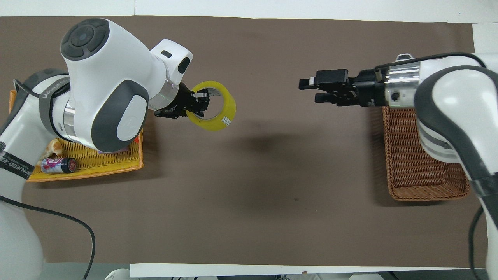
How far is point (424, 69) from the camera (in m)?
0.44
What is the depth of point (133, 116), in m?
0.38
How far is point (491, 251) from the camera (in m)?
0.31
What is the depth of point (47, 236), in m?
0.81
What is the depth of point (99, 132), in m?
0.35
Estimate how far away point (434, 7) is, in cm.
89.0
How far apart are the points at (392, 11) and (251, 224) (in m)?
0.84
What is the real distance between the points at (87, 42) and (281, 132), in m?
0.61
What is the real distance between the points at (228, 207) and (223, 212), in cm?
2.0
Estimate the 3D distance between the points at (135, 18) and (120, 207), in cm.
61.5
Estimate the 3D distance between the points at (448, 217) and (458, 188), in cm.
10.7
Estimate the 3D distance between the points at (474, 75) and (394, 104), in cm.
15.7
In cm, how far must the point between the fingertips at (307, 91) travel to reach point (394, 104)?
18.5
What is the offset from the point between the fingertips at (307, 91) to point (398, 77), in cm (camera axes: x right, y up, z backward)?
12.5, -0.3, 14.5
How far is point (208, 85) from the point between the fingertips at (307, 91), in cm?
22.9
